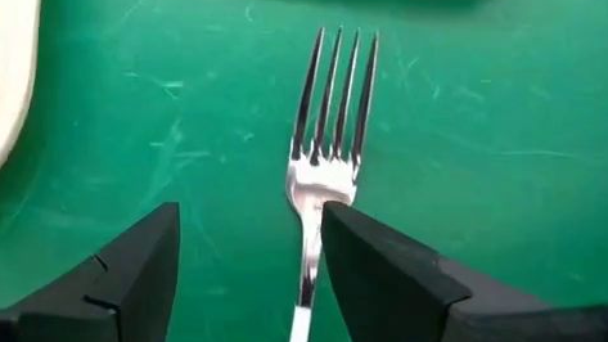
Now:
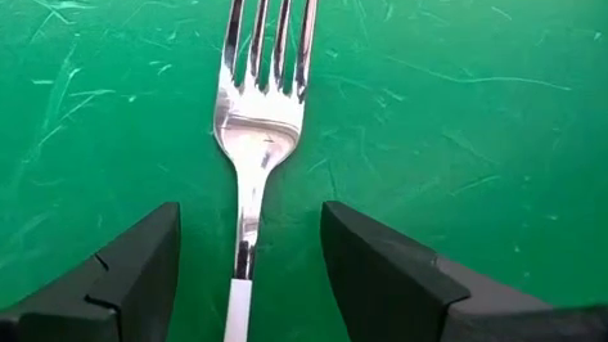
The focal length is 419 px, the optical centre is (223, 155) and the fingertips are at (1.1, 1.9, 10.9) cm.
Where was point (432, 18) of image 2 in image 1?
[474, 98]
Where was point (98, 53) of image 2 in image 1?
[197, 122]
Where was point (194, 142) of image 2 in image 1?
[269, 195]
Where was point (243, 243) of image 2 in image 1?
[306, 278]
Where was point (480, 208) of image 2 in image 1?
[507, 263]
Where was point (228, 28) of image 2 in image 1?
[298, 111]
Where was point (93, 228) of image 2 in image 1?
[192, 257]
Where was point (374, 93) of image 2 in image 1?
[420, 161]
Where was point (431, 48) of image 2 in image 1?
[471, 123]
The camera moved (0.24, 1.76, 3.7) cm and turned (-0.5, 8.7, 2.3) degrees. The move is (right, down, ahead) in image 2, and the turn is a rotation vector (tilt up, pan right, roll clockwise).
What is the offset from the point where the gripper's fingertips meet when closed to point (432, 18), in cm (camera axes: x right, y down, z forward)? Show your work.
Match in image 1: (474, 98)
Lens distortion: small
Corrected for the turn = (474, 98) rotated by (0.5, -8.7, -2.3) degrees = (392, 90)
Disparity in y = 90 - 18 = 72 px
Pixels from centre = 90 - 155 = -65 px
Depth = (focal length * move down - pixels from centre * move ahead) / disparity = (419 * 1.76 - (-65) * 3.7) / 72 = (737.44 - (-240.5)) / 72 = 977.94 / 72 = 13.6 cm
Right of the camera = (x - centre x) * depth / focal length = (432 - 223) * 13.6 / 419 = 6.8 cm
Down from the camera = (y - centre y) * depth / focal length = (18 - 155) * 13.6 / 419 = -4.4 cm
From the fingertips = (right, down, depth) - fingertips = (6.8, -4.4, 13.6) - (1.1, 1.9, 10.9) = (5.7, -6.3, 2.7) cm
Would closing now pinch that exact spot? no
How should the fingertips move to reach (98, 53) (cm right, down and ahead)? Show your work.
Match in image 1: (197, 122)
Lens distortion: small
Corrected for the turn = (197, 122) rotated by (0.5, -8.7, -2.3) degrees = (131, 120)
Disparity in y = 120 - 53 = 67 px
Pixels from centre = 120 - 155 = -35 px
Depth = (focal length * move down - pixels from centre * move ahead) / disparity = (419 * 1.76 - (-35) * 3.7) / 67 = (737.44 - (-129.5)) / 67 = 866.94 / 67 = 12.9 cm
Right of the camera = (x - centre x) * depth / focal length = (98 - 223) * 12.9 / 419 = -3.8 cm
Down from the camera = (y - centre y) * depth / focal length = (53 - 155) * 12.9 / 419 = -3.1 cm
From the fingertips = (right, down, depth) - fingertips = (-3.8, -3.1, 12.9) - (1.1, 1.9, 10.9) = (-4.9, -5.0, 2.0) cm
Would closing now pinch that exact spot? no
